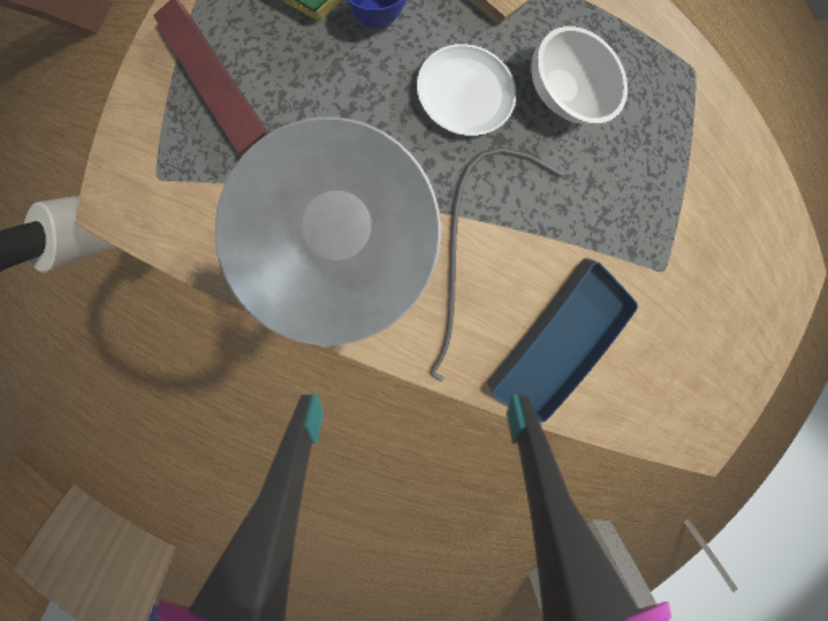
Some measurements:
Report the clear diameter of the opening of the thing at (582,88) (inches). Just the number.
3.2
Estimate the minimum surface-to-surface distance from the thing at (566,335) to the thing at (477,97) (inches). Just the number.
6.0
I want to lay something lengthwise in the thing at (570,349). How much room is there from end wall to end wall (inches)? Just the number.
6.6
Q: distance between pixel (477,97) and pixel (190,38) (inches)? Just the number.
10.7
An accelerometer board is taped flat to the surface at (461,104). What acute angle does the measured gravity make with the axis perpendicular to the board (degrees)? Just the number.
0
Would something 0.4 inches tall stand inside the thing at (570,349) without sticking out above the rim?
yes
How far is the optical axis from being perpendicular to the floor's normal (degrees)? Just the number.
70
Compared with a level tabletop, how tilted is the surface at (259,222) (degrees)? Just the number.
55
